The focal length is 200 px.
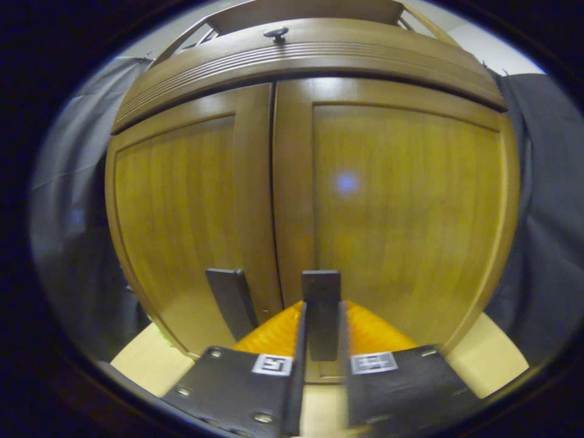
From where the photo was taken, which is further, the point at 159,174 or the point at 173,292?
the point at 173,292

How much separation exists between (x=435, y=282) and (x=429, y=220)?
75 millimetres

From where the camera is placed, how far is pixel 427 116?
112 millimetres

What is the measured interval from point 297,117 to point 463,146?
14.8 cm

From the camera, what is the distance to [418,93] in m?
0.106

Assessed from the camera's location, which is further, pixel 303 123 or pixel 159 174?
pixel 159 174

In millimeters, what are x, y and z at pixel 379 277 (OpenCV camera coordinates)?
(76, 59, 152)

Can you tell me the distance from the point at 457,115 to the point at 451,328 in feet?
0.949

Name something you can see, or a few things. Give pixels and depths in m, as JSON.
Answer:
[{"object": "brown wooden double-door shoe cabinet", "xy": [309, 182], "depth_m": 0.142}]

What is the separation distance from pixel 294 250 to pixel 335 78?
0.546 feet

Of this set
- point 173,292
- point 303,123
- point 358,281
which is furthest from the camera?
point 173,292

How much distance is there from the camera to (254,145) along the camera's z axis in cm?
14.2

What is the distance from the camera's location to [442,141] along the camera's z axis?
115 mm

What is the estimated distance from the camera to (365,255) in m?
0.150

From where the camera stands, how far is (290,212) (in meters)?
0.150

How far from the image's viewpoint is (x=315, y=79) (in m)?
0.121

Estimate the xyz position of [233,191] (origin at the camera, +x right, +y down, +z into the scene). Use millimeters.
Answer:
(-48, -25, 153)

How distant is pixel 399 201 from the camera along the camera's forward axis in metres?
0.135
